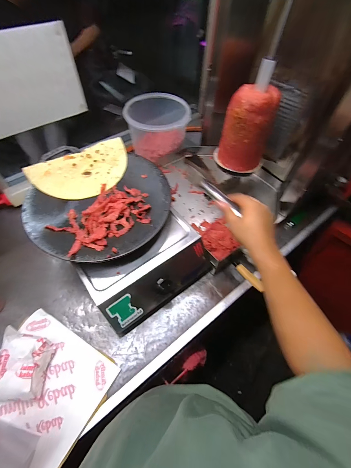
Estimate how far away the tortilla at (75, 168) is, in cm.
57.9
